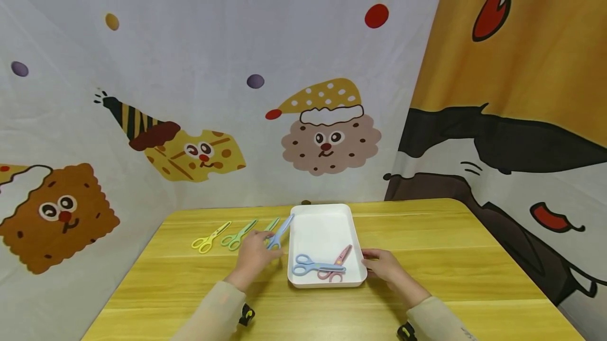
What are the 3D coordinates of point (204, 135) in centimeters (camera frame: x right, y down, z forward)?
(-25.4, -10.1, 57.9)

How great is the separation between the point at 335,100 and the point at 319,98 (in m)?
0.04

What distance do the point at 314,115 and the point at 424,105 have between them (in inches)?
10.81

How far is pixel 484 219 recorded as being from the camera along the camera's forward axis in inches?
27.04

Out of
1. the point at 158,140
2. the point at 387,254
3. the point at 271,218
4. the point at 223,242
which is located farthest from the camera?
the point at 271,218

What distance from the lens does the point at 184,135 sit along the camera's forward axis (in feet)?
1.89

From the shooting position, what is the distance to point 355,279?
1.781ft

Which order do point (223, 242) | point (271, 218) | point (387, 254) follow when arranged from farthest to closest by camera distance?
point (271, 218), point (223, 242), point (387, 254)

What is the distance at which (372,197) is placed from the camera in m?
0.77

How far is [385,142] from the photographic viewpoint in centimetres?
61.0

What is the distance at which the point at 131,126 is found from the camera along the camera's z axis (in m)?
0.55

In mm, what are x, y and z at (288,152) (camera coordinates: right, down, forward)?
(-36, -56, 620)

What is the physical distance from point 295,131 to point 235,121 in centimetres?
15.1

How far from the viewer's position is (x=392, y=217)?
2.369ft

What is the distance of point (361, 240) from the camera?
2.135 feet

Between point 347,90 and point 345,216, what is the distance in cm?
40.2

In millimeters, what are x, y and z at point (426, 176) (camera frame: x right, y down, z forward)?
(403, 22, 717)

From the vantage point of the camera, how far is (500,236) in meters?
0.64

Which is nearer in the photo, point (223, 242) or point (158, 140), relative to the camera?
point (158, 140)

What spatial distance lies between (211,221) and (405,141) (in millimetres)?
658

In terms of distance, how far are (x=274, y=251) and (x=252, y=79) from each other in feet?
1.41

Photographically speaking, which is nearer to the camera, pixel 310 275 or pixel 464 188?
pixel 310 275
